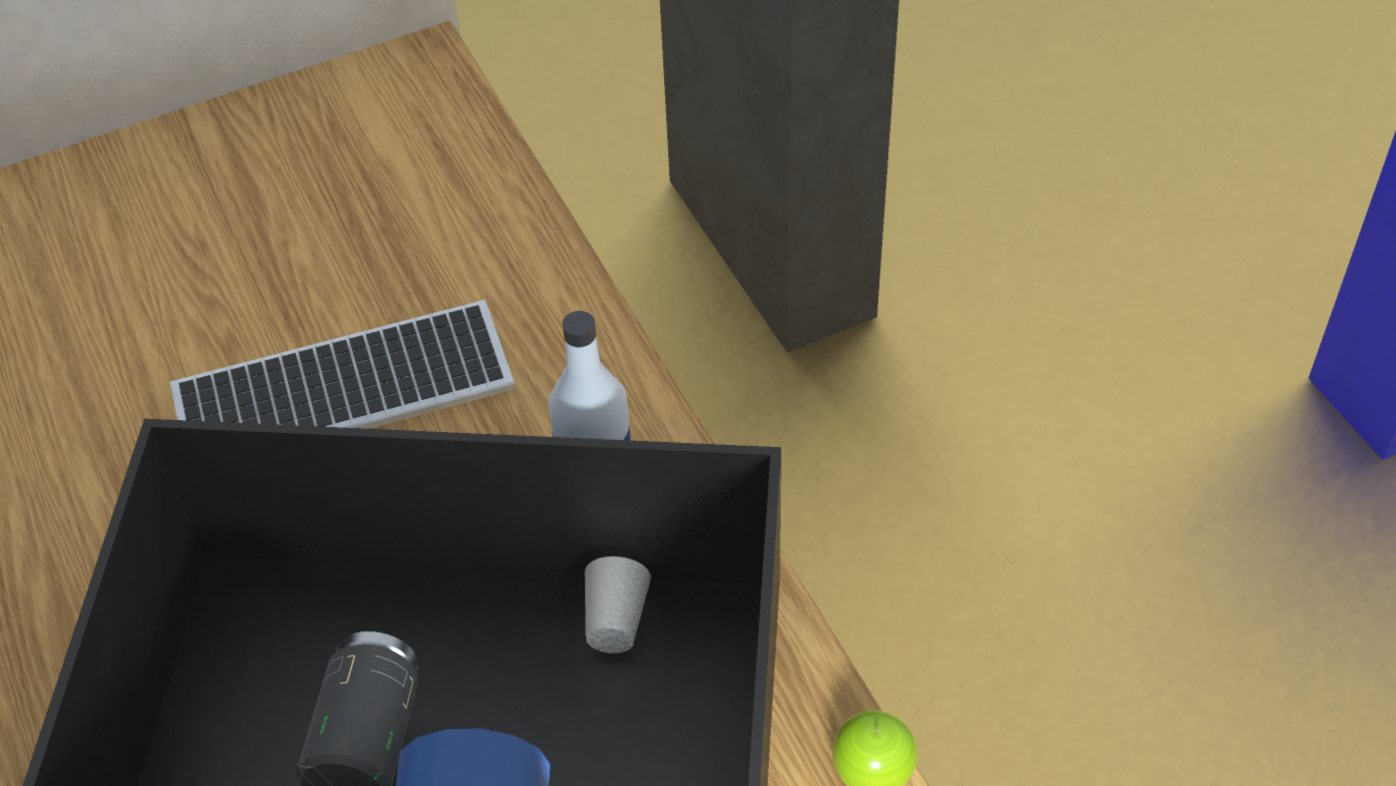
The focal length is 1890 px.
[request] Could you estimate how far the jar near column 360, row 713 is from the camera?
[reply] 5.4 ft
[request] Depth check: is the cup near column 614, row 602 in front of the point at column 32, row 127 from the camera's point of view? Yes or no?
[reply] yes
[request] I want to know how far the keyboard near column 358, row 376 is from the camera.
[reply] 6.8 ft
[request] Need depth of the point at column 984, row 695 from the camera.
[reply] 8.8 ft
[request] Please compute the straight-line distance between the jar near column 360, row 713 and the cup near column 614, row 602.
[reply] 0.9 ft
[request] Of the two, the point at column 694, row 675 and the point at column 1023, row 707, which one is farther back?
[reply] the point at column 1023, row 707
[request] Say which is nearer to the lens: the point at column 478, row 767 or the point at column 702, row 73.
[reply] the point at column 478, row 767
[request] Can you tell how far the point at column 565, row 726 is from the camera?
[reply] 5.9 ft
